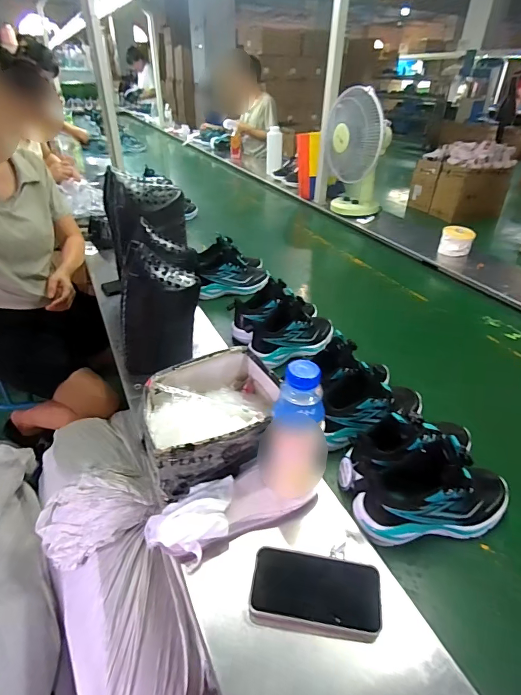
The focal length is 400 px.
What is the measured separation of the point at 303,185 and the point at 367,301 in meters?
0.92

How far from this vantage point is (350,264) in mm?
1251

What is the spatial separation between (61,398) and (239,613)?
82.0 centimetres

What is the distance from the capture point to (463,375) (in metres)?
0.97

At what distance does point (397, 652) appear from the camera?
42.7 cm

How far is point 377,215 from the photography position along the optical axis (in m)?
1.63

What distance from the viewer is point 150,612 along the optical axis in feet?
2.32

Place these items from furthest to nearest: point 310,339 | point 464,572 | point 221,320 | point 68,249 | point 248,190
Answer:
point 248,190 → point 68,249 → point 221,320 → point 310,339 → point 464,572

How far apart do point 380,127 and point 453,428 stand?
119.4 cm

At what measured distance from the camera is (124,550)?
76.8 centimetres

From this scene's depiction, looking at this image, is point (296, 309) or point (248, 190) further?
point (248, 190)

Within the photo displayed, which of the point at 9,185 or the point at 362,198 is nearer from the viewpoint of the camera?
the point at 9,185

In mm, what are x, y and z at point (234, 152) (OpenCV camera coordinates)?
(-162, -1238, 2509)

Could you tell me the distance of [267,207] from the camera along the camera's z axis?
2.19m

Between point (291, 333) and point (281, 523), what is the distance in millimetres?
409

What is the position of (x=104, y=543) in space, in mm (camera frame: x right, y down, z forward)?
(-305, 384, 774)

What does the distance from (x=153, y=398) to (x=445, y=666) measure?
1.591 ft

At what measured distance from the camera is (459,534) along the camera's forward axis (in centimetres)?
54.9

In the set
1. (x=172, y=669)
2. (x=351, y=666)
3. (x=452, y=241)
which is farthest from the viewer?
(x=452, y=241)

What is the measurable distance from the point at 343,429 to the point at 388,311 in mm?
543

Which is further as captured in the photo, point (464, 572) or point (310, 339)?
point (310, 339)

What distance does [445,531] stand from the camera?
0.55 metres

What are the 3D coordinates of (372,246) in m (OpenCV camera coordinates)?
(0.413, -0.372, 1.456)
